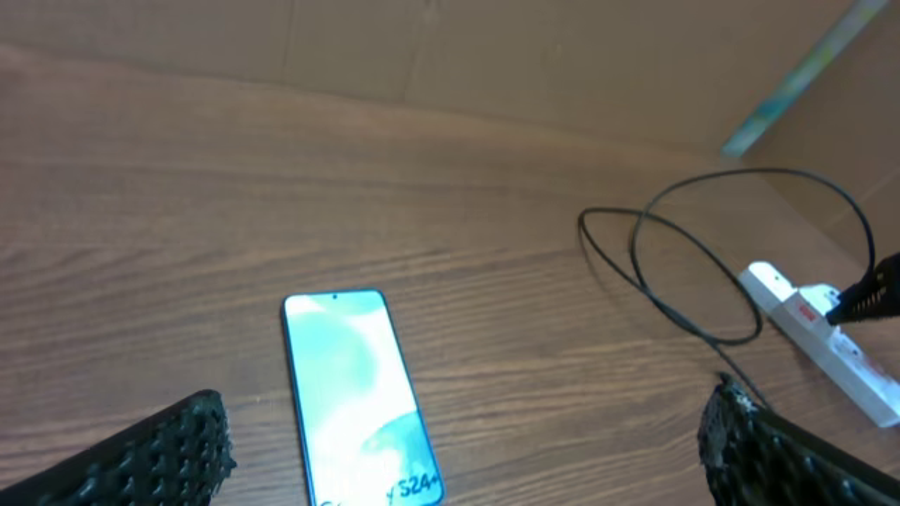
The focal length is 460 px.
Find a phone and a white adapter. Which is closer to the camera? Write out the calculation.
Phone: pixel (370, 461), depth ≈ 26.6 cm
White adapter: pixel (795, 307), depth ≈ 51.0 cm
Depths: 26.6 < 51.0
Closer to the camera: phone
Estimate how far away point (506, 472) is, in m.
0.299
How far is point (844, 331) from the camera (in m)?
0.585
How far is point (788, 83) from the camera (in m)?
0.819
